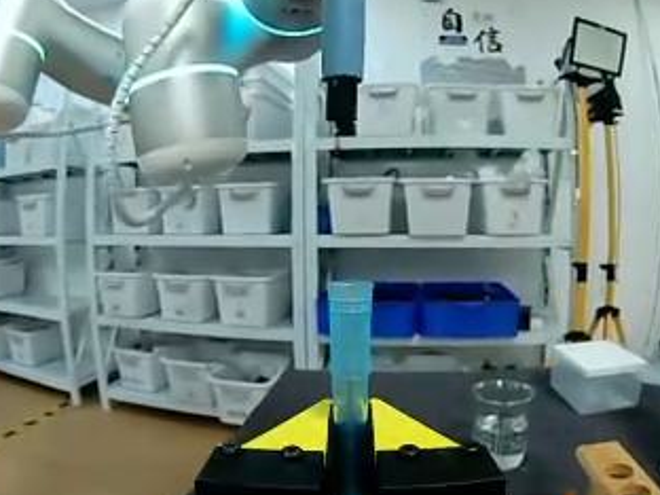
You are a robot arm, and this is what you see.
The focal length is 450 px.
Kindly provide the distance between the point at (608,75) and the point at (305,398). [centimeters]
175.3
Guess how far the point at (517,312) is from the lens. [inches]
67.3
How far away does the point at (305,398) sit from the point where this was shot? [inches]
24.7
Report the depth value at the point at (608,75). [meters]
1.501
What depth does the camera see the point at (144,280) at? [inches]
84.0
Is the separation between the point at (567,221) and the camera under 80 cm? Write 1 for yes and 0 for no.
0
